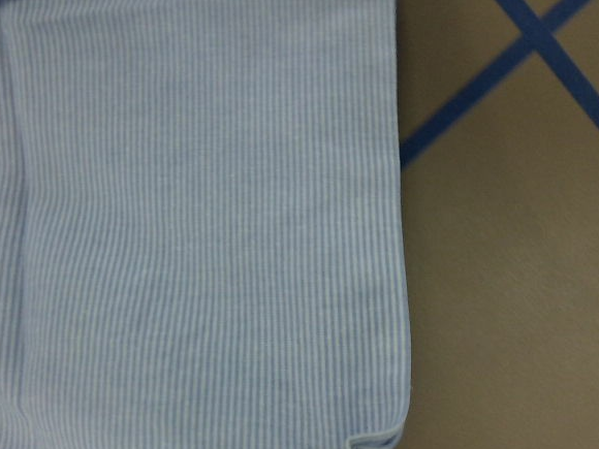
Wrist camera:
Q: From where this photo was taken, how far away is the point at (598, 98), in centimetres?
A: about 21.7 cm
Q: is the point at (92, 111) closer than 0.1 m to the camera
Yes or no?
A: no
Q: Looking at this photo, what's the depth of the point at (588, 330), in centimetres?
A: about 22.7 cm
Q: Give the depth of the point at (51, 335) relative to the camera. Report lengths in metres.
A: about 0.206 m
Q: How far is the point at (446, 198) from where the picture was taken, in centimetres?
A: about 22.0 cm
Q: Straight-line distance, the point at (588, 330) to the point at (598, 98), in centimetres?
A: about 11.0 cm
